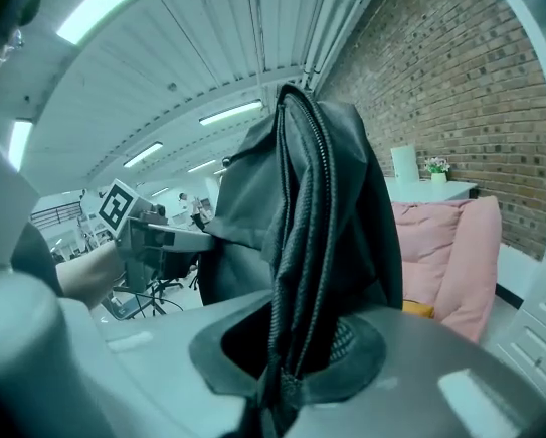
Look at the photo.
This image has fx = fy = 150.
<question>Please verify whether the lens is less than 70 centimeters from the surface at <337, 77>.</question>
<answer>no</answer>
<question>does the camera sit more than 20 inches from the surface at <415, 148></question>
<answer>yes</answer>
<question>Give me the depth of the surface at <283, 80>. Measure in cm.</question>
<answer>approximately 204.0 centimeters</answer>
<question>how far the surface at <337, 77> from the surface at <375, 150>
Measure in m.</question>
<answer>approximately 1.283 meters</answer>
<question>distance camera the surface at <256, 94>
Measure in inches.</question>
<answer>approximately 97.8 inches</answer>
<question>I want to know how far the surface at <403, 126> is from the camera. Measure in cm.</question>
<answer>approximately 96.9 centimeters</answer>
